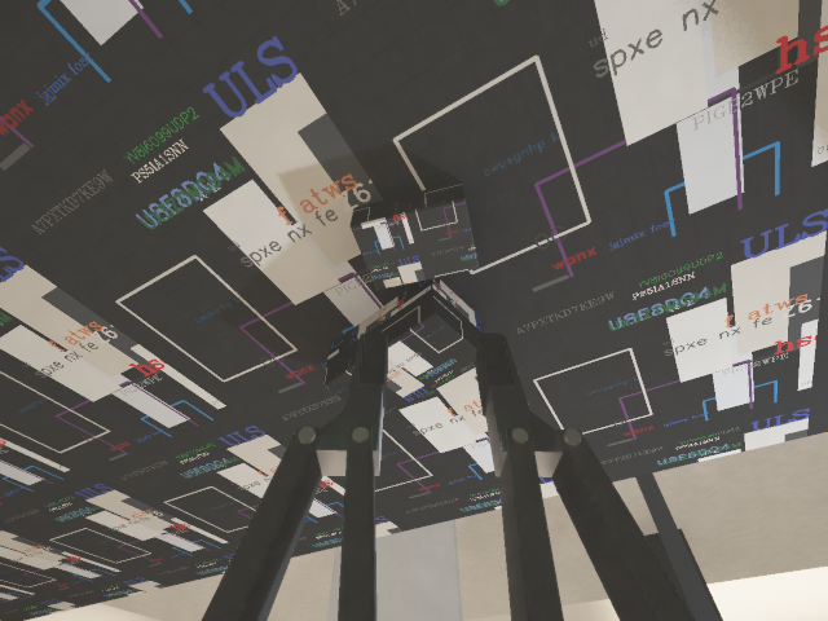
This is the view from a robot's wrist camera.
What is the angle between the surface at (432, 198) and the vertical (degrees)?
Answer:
0 degrees
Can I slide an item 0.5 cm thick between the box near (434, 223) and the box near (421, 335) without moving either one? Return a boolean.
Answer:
true
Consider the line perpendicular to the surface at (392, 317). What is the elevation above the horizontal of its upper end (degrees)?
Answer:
0 degrees
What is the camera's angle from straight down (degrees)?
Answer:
41 degrees
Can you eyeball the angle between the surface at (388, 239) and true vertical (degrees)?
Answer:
90 degrees
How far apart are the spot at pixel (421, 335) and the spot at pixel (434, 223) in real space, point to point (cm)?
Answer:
6.3 cm
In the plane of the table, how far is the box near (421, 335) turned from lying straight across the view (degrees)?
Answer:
42 degrees
